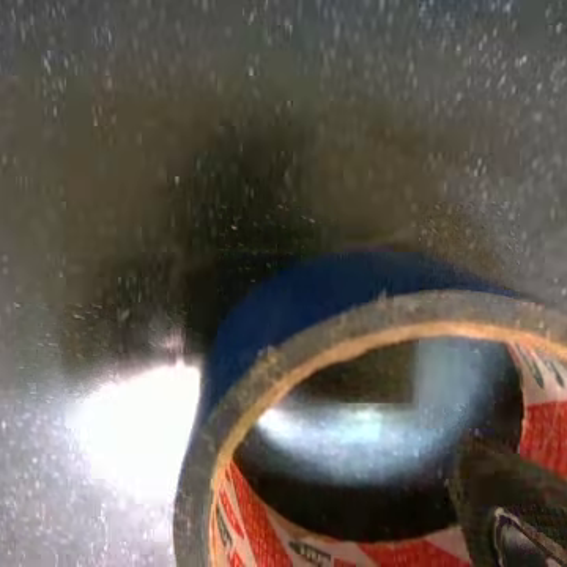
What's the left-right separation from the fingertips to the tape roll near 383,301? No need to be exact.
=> 1 inch to the right, approximately.
